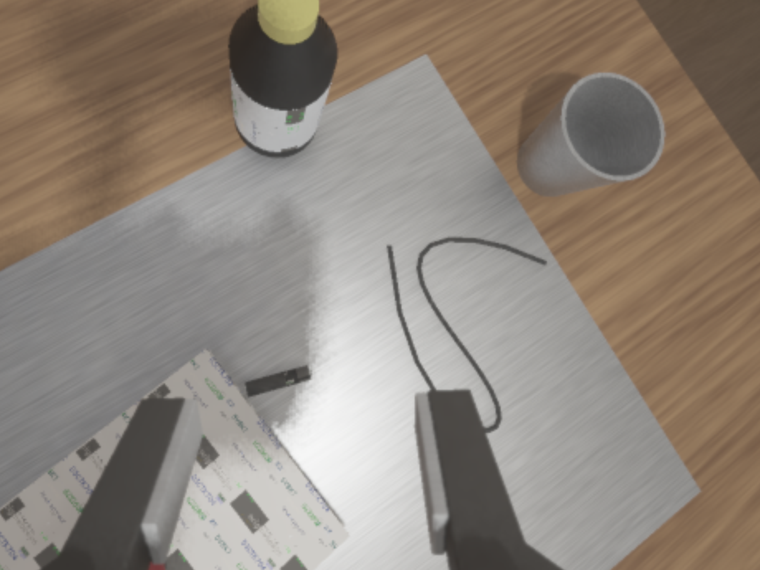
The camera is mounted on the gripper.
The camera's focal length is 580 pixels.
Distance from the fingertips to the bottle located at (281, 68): 23.9 cm.
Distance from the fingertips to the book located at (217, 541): 30.5 cm.
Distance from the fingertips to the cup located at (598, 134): 39.9 cm.
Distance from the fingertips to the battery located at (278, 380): 29.6 cm.
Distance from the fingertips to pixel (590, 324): 39.5 cm.
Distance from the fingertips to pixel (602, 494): 40.6 cm.
